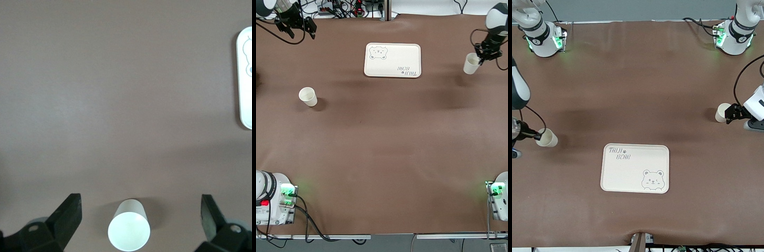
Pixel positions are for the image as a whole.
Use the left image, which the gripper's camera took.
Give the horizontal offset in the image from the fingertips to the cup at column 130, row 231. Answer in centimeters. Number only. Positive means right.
-3.4
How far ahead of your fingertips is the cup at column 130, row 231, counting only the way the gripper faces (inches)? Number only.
7.8
